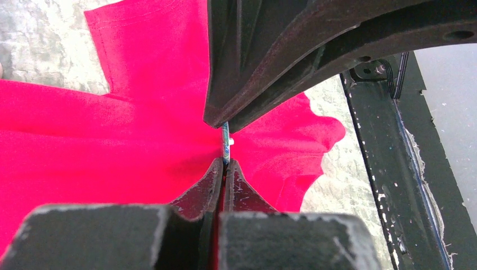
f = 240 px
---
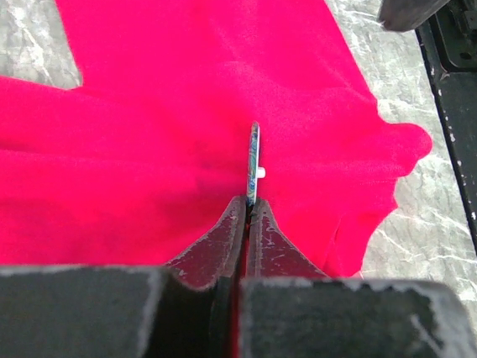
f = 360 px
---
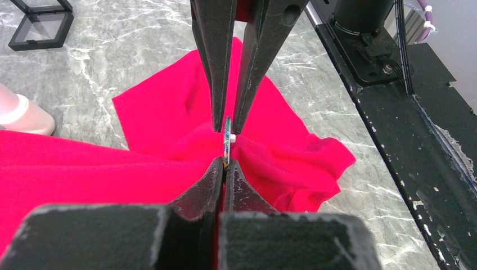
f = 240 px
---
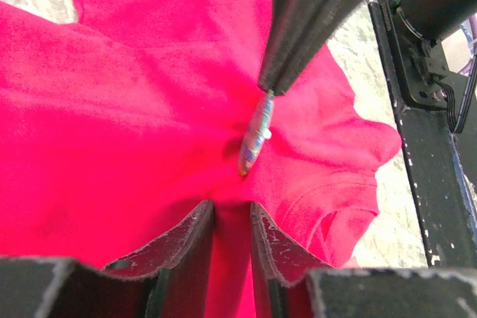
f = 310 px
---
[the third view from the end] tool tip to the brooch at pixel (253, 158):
2.0 centimeters
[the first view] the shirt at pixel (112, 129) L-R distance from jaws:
left: 10.2 centimeters
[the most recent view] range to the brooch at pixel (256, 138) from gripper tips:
3.6 centimeters
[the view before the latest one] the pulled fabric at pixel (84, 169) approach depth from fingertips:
3.8 centimeters
